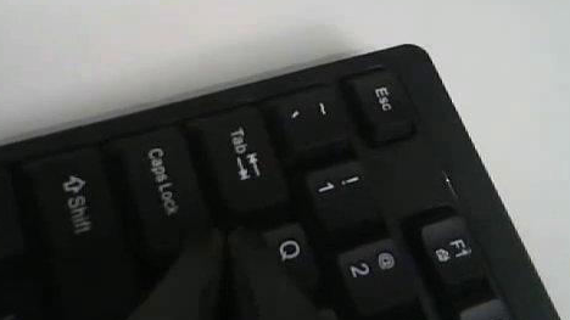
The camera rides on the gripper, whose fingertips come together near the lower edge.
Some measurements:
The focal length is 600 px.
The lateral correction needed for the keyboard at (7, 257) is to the left.
